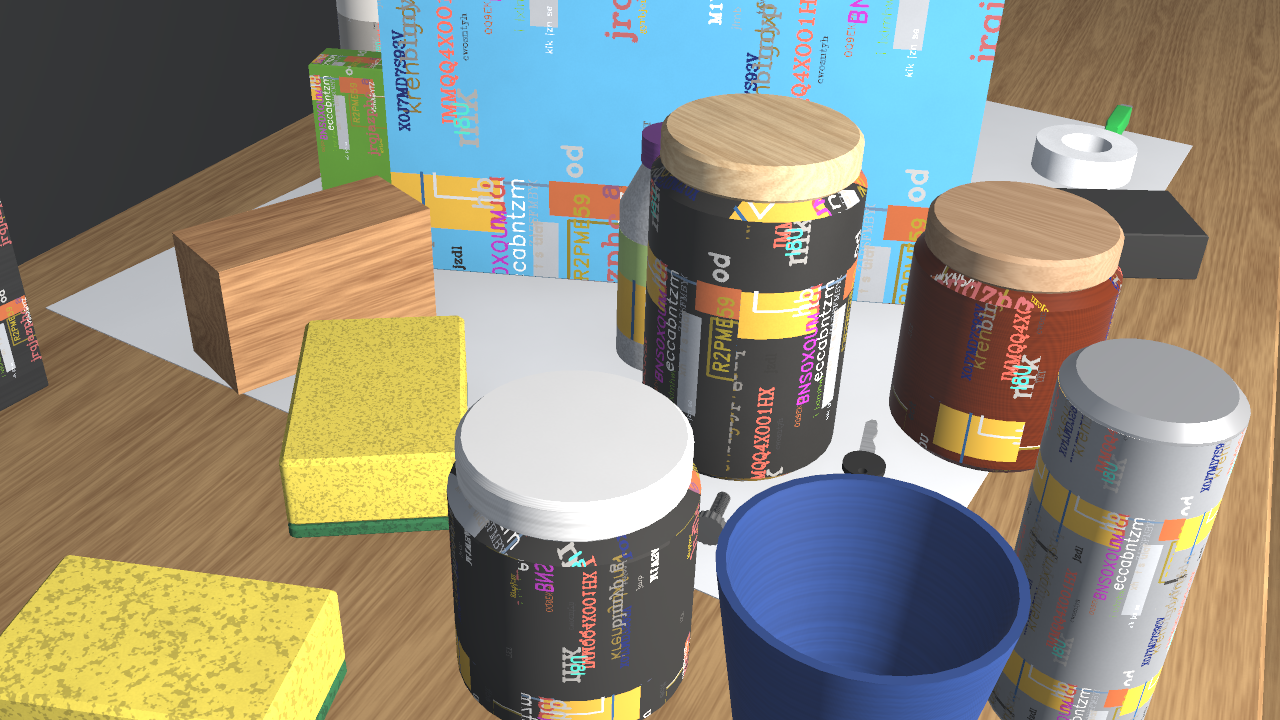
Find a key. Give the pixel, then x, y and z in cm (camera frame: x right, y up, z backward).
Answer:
(865, 455), at (9.8, -4.2, -54.9)

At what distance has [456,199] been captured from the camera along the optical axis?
662 mm

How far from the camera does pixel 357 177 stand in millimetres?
728

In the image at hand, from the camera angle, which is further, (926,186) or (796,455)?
(926,186)

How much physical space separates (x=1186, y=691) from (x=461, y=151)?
41.5 centimetres

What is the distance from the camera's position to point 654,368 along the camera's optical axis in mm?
526

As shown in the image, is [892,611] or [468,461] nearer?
[468,461]

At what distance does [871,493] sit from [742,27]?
0.943ft

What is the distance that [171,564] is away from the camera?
0.480 m

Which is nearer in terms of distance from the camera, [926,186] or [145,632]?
[145,632]

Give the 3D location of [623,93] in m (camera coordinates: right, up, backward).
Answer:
(-0.008, 0.132, -0.622)

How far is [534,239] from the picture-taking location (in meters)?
0.670

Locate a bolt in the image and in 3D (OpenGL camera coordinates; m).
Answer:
[713,520], at (0.029, -0.063, -0.491)

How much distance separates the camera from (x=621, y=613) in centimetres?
38.4

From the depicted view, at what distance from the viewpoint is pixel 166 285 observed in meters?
0.661

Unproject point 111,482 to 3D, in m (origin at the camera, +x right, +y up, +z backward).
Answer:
(-0.219, -0.051, -0.521)

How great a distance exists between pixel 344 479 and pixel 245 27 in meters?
0.703

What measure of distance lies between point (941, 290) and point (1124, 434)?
0.173m

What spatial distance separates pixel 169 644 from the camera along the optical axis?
1.290 feet
